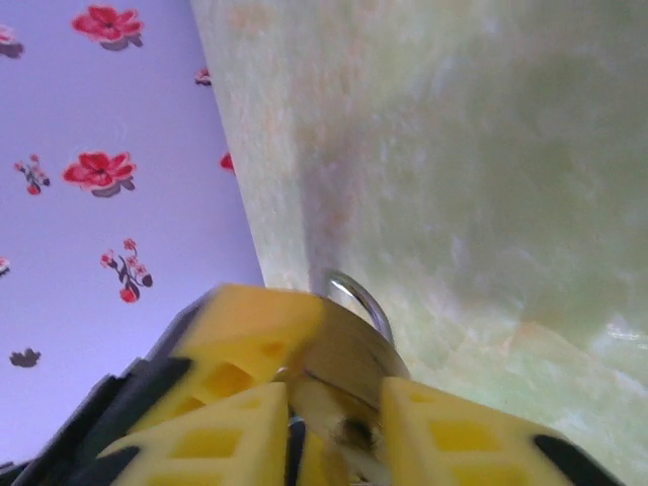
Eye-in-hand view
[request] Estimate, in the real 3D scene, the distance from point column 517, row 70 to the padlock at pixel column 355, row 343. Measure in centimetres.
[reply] about 13.3 centimetres
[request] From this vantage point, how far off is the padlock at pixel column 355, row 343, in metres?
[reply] about 0.112 metres
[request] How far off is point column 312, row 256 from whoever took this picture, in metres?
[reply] about 0.449 metres
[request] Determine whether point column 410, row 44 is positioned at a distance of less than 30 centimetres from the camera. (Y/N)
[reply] Y
